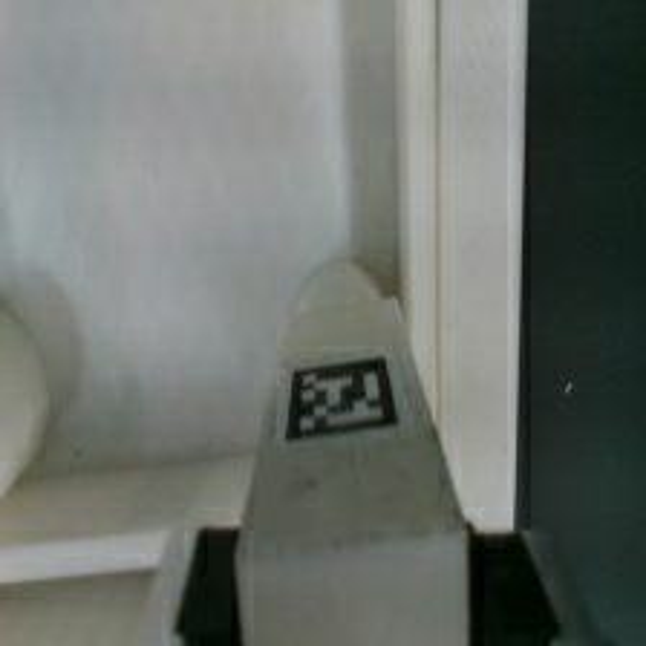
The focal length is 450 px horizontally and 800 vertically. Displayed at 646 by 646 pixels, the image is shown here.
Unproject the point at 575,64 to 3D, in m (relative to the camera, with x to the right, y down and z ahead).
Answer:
(0.074, -0.043, 0.137)

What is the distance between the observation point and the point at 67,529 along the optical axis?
0.460ft

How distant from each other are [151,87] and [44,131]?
0.034m

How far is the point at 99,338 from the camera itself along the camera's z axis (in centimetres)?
15.0

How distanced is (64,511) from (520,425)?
0.491ft

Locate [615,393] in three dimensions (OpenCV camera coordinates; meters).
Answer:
(0.097, 0.014, 0.154)

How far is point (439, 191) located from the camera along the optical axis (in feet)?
0.380

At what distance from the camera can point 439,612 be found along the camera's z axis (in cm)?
5.8

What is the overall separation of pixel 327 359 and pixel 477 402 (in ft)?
0.156

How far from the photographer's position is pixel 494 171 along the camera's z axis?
0.114 metres

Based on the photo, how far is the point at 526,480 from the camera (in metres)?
0.158

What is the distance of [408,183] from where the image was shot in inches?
4.63

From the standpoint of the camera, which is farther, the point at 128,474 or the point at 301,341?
the point at 128,474

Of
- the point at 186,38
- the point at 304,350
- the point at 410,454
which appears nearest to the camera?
the point at 410,454

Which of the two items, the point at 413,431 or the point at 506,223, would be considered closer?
the point at 413,431

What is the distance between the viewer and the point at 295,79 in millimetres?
137

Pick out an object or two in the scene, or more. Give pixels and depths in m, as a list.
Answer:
- leg (347,434): 0.079 m
- round corner socket (15,390): 0.146 m

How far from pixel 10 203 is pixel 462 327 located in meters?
0.139
